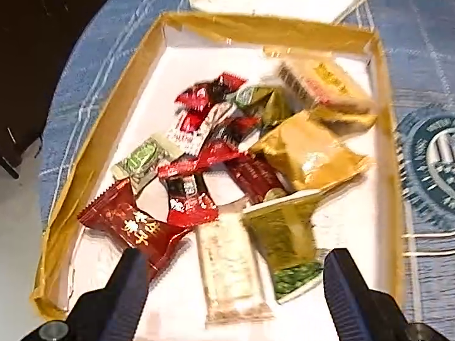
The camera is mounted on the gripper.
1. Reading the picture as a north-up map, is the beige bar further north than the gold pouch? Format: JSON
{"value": "no"}
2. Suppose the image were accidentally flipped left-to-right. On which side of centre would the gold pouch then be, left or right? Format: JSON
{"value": "left"}
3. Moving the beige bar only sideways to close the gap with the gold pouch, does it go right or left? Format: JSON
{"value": "right"}
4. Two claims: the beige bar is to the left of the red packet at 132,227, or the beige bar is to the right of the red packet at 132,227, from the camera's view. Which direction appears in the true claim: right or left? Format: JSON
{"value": "right"}
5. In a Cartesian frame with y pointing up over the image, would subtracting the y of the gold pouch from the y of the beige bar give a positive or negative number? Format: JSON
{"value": "negative"}
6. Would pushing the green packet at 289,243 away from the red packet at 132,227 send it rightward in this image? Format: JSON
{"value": "yes"}
